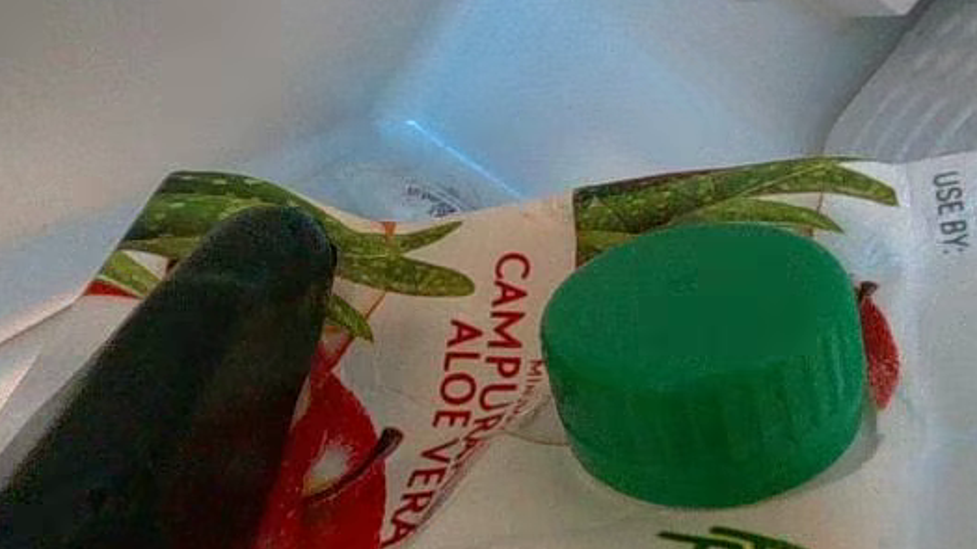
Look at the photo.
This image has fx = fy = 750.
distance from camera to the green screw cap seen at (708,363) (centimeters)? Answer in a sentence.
The distance between the lens and the green screw cap seen at (708,363) is 6.2 centimeters.
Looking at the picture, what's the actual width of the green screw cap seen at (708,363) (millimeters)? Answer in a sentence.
To grasp the green screw cap seen at (708,363), the gripper must open about 28 millimeters.
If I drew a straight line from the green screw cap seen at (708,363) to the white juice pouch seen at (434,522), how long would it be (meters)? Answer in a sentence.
From the green screw cap seen at (708,363) to the white juice pouch seen at (434,522) it is 0.030 meters.
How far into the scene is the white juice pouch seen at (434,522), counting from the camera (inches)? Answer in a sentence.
The camera is separated from the white juice pouch seen at (434,522) by 2.8 inches.
